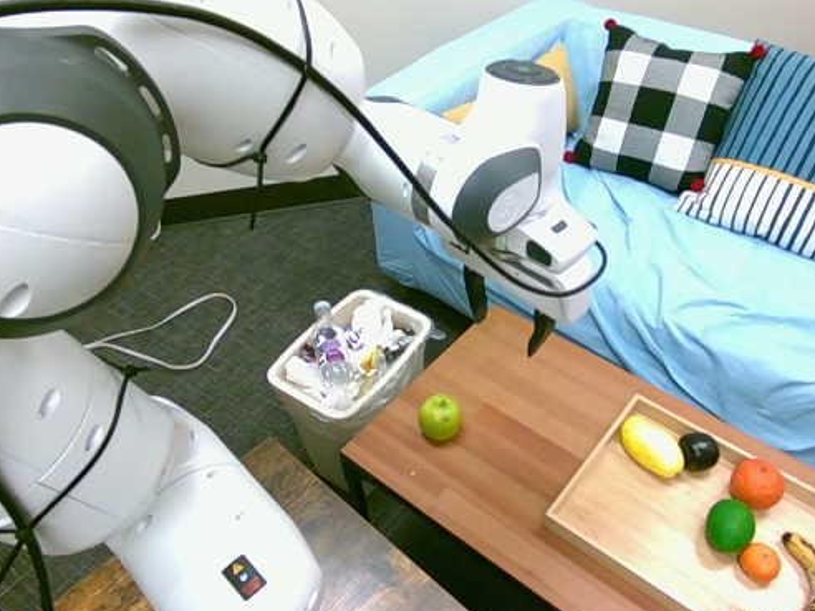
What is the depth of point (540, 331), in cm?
77.5
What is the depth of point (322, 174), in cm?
41.3
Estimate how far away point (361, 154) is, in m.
0.592
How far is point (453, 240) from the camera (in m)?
0.791
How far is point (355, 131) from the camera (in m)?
0.389
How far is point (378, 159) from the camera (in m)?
0.598
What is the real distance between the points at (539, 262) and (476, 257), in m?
0.112
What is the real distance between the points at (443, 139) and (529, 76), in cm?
9.4
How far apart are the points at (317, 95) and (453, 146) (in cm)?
22.2
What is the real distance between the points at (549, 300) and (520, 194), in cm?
16.8
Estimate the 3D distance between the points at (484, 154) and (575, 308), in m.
0.220
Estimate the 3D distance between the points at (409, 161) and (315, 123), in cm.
22.6
